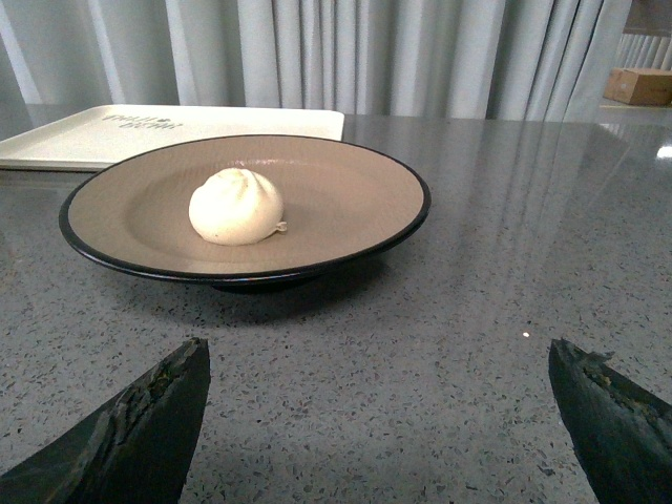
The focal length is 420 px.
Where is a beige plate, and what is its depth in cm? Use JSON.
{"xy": [347, 193], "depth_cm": 30.9}
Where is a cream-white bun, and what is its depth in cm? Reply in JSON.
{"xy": [236, 206], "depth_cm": 23.5}
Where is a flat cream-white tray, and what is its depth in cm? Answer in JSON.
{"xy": [63, 138], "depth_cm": 53.8}
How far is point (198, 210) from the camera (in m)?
0.24
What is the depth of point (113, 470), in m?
0.06
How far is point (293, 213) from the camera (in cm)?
29.3
